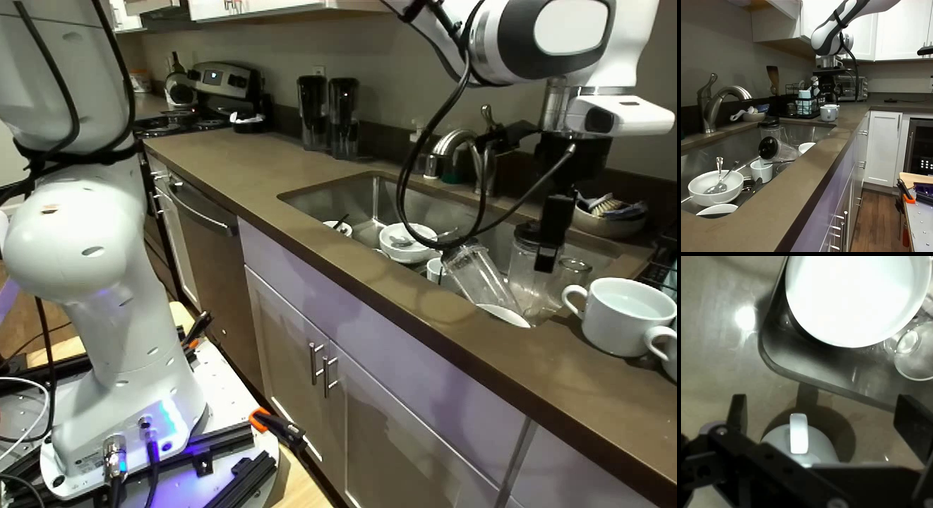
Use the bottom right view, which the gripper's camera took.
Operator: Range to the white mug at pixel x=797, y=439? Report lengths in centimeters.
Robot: 21
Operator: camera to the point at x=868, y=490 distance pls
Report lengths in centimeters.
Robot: 9
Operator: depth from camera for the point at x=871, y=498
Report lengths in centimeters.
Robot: 9
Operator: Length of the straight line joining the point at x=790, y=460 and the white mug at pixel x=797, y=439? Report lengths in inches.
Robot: 5
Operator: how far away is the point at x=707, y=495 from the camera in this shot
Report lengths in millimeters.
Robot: 303
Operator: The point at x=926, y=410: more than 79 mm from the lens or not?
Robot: yes
